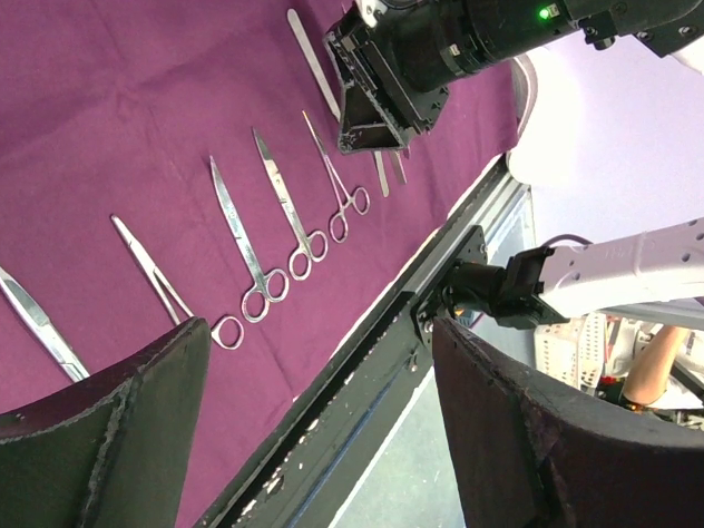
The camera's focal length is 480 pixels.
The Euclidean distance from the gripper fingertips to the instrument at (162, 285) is 0.202 m.
